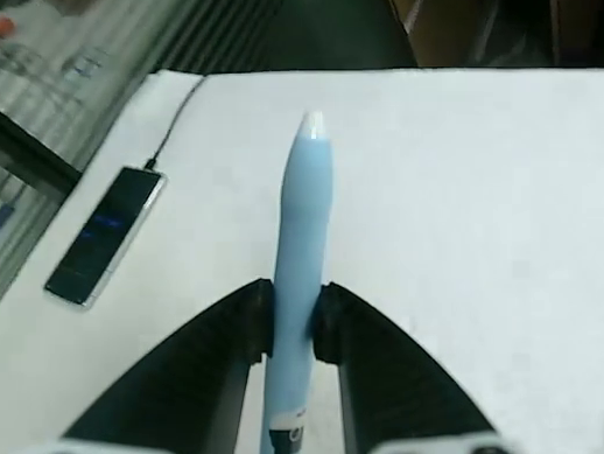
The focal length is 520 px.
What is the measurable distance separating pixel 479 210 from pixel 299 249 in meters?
0.334

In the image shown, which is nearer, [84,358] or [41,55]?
[84,358]

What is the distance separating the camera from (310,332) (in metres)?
0.127

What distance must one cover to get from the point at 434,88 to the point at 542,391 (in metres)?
0.296

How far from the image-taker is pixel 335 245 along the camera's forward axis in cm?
46.0

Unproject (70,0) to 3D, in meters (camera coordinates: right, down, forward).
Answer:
(-0.317, -0.310, 0.732)

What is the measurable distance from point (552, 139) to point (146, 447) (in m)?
0.423

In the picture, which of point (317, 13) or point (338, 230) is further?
point (317, 13)

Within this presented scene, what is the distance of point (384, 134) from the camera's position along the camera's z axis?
1.647ft

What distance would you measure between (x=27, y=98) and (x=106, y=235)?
24.7cm

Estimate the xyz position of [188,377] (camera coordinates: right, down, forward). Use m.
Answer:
(-0.020, 0.027, 0.095)

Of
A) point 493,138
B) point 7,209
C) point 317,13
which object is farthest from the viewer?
point 317,13

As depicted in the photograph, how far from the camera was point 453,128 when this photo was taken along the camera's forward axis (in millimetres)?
469

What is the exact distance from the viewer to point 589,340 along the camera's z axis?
13.12 inches

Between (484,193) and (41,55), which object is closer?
(484,193)

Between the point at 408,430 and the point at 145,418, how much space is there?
0.135ft

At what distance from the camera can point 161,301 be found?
51.8cm

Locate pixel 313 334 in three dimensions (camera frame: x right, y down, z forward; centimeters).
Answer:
(0.3, 2.6, 12.7)

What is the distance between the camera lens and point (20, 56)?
684 mm

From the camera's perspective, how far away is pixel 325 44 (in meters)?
1.200

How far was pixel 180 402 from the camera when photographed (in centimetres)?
8.8

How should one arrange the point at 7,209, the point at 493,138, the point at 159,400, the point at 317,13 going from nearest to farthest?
the point at 159,400
the point at 493,138
the point at 7,209
the point at 317,13

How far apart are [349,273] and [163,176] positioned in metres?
0.283
